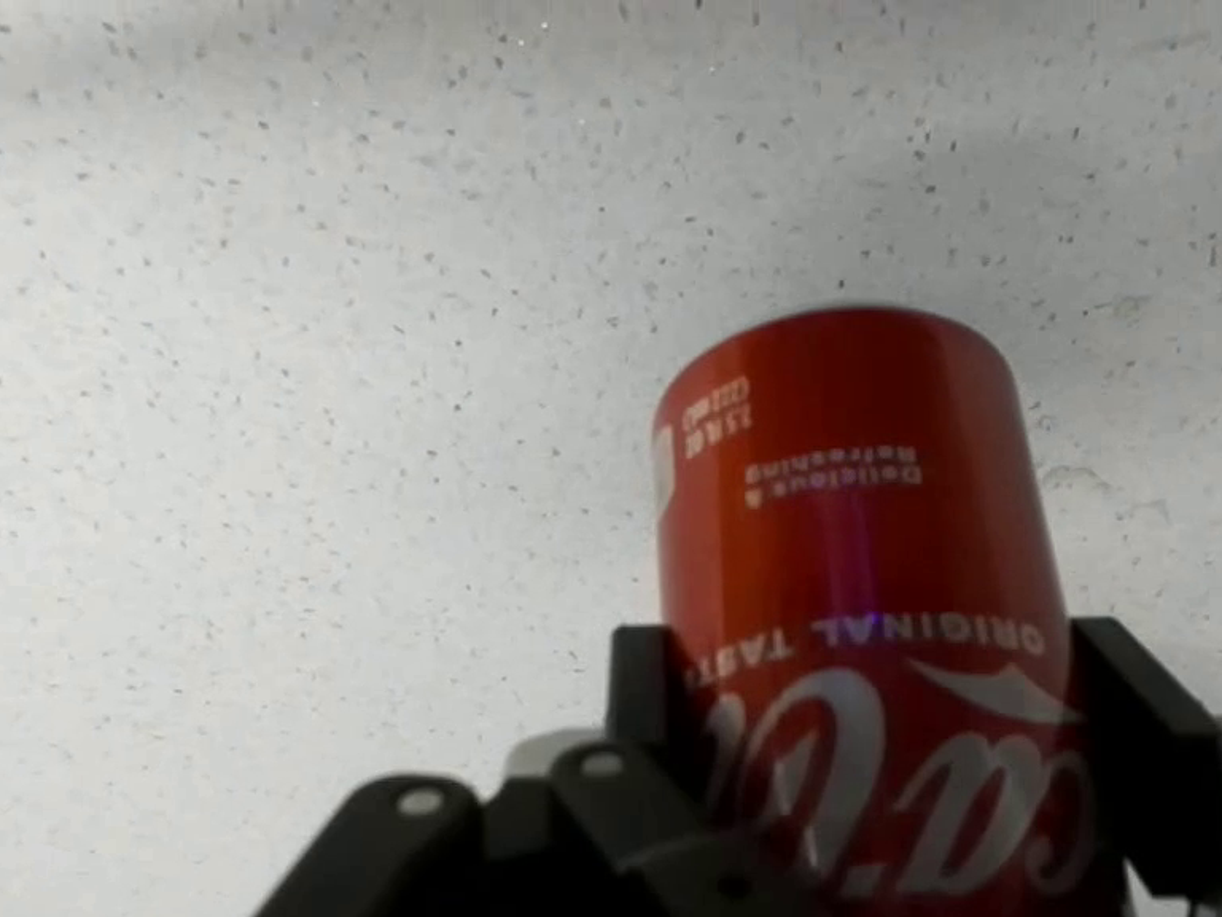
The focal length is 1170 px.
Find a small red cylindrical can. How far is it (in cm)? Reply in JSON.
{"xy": [866, 615], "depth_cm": 14.3}
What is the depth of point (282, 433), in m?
0.359
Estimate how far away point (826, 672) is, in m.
0.140
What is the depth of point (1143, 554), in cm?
38.0
